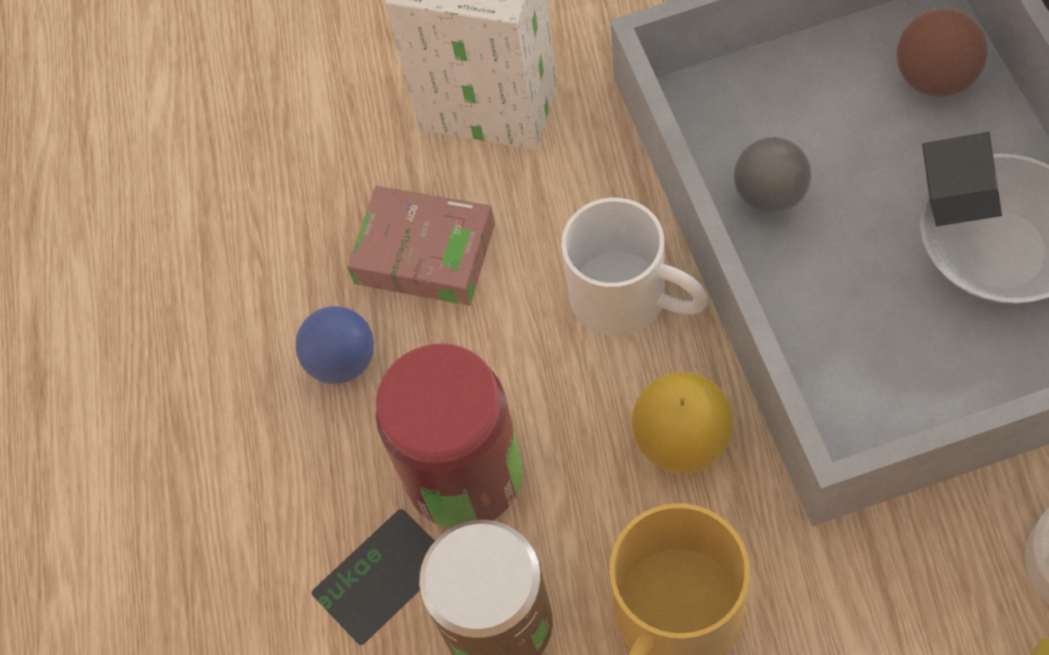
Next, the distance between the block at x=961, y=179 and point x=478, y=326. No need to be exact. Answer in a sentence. The segment joining the block at x=961, y=179 and point x=478, y=326 has a length of 0.36 metres.
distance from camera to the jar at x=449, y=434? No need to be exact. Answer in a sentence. The z-distance from the camera to the jar at x=449, y=434 is 0.92 metres.
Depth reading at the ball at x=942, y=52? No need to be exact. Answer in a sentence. The camera sees the ball at x=942, y=52 at a depth of 1.10 metres.
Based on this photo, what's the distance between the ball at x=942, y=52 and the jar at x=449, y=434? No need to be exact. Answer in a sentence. The actual distance between the ball at x=942, y=52 and the jar at x=449, y=434 is close to 0.48 metres.
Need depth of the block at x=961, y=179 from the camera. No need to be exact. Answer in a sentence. The block at x=961, y=179 has a depth from the camera of 1.03 metres.
